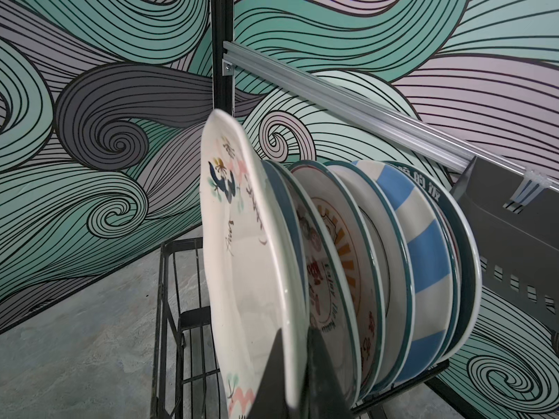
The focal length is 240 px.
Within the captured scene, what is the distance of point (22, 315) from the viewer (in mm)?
488

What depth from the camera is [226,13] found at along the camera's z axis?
45.4 centimetres

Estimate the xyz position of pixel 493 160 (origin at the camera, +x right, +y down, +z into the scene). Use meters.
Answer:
(0.248, -0.053, 0.253)

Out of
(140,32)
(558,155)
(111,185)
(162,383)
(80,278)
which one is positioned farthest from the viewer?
(80,278)

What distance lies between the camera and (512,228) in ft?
0.56

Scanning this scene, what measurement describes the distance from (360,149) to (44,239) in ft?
1.89

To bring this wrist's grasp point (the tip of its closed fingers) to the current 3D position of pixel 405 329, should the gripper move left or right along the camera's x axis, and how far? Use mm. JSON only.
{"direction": "right", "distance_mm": 76}

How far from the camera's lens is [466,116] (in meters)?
0.28

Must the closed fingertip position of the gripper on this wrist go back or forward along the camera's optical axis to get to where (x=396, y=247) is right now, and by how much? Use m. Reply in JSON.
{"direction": "forward", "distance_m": 0.062}

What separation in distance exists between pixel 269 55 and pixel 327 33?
0.414 ft

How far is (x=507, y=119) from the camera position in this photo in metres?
0.26

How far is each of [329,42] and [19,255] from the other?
613mm

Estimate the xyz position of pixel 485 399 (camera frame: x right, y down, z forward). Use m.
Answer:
(0.387, 0.336, 0.417)

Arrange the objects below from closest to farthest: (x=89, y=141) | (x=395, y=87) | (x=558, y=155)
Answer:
1. (x=558, y=155)
2. (x=395, y=87)
3. (x=89, y=141)

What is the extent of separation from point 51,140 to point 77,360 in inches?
12.85

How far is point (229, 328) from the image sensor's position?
0.19 m

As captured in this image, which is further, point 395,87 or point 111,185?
point 111,185

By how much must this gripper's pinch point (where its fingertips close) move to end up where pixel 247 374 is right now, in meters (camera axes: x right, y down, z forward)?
(-0.027, 0.053, 0.064)

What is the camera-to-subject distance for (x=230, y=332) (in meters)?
0.19

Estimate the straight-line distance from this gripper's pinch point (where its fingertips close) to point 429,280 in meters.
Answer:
0.13

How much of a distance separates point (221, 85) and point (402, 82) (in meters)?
0.38

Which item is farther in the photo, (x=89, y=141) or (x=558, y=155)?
(x=89, y=141)

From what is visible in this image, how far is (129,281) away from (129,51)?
1.313 feet

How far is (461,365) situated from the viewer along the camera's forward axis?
426 millimetres

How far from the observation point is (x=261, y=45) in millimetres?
443

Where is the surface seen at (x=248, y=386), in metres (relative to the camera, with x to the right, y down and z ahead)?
(-0.019, 0.106, 0.154)

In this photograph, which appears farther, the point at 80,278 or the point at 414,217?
the point at 80,278
